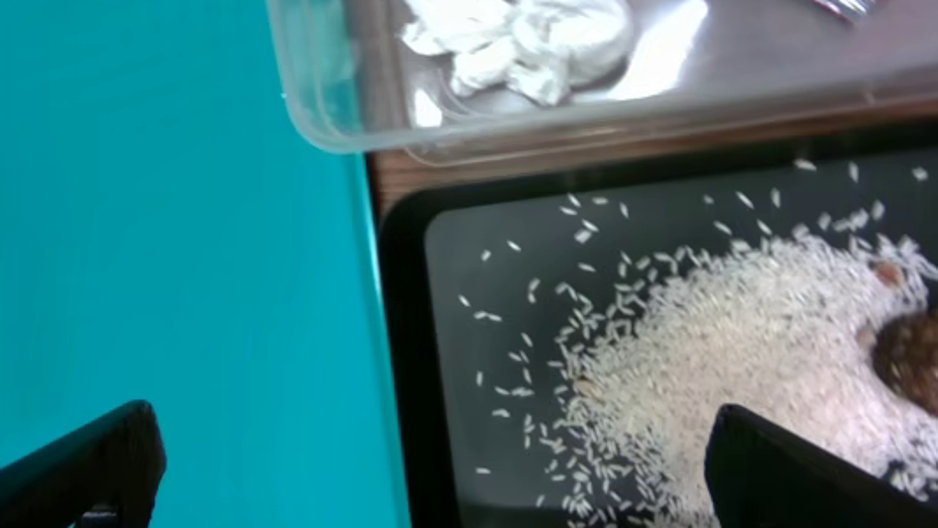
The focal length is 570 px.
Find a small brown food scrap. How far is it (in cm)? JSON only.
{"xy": [919, 359], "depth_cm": 20.9}
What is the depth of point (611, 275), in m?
0.260
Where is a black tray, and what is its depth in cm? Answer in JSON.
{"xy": [449, 224], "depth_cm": 28.0}
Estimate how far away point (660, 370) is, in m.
0.254
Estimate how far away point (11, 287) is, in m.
0.360
